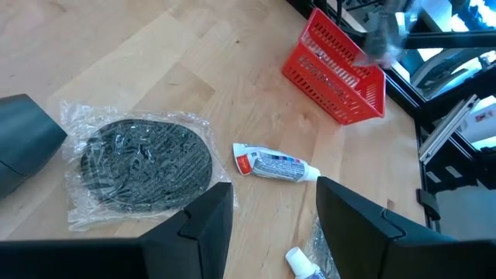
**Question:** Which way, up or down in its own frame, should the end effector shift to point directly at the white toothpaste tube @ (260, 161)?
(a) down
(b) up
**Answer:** (a) down

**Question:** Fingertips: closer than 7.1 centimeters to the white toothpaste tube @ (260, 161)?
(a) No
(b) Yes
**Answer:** (a) No

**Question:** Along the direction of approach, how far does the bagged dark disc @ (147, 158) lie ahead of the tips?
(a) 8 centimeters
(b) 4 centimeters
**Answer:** (a) 8 centimeters

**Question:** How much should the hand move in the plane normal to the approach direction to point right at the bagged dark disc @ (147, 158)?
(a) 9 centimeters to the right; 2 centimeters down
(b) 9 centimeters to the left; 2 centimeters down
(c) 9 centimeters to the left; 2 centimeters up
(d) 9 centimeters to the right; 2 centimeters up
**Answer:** (b) 9 centimeters to the left; 2 centimeters down

